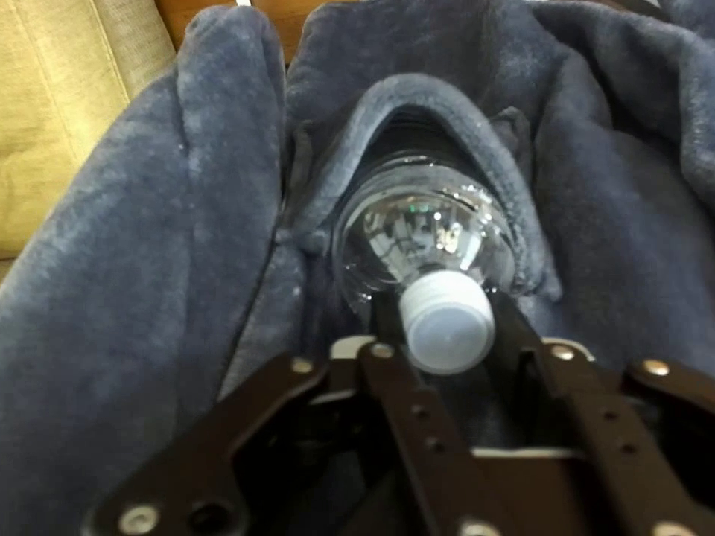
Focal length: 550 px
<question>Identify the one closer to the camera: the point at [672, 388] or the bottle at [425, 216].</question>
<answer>point at [672, 388]</answer>
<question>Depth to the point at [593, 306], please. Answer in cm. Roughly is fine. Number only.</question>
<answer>20</answer>
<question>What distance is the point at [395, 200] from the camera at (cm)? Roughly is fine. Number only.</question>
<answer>18</answer>
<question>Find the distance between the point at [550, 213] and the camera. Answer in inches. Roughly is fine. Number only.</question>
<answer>9</answer>
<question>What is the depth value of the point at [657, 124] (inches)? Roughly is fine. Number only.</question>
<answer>11</answer>
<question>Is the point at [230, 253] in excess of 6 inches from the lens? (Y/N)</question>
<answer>Y</answer>
